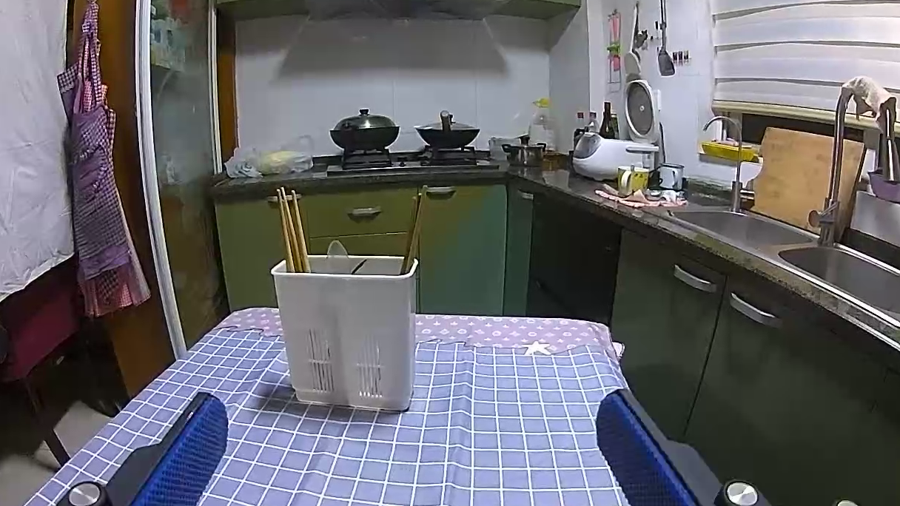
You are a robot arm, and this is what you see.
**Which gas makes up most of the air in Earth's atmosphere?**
Nitrogen.

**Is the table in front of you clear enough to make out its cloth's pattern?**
Yes, the pattern is clearly visible.

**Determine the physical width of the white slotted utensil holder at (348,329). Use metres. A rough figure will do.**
Roughly 0.14 meters.

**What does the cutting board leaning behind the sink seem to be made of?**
It looks like it is made of wood.

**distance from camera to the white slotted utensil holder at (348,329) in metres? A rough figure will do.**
Roughly 0.45 meters.

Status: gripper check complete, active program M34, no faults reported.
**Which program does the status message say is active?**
The active program is M34.

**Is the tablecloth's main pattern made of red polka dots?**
No, it's a blue and white grid.

